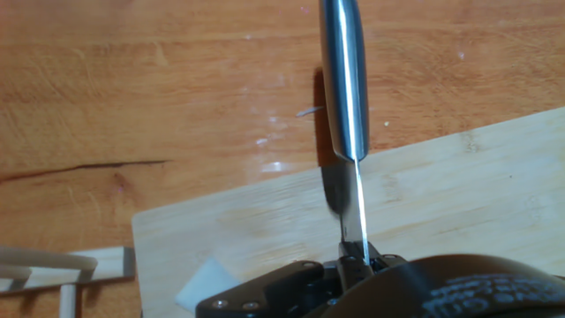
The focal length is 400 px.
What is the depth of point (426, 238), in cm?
26.1
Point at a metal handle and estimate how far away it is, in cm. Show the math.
Location: (340, 18)
Opposite edges: (324, 81), (365, 79)
Span in pixels = √((365 − 324)² + (81 − 79)²) = 41 px
Actual span ≈ 2.0 cm
Depth = focal length × actual span ÷ span in pixels = 400 × 2.0 ÷ 41 = 19.5 cm
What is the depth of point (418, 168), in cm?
27.5
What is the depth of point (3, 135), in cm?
30.8
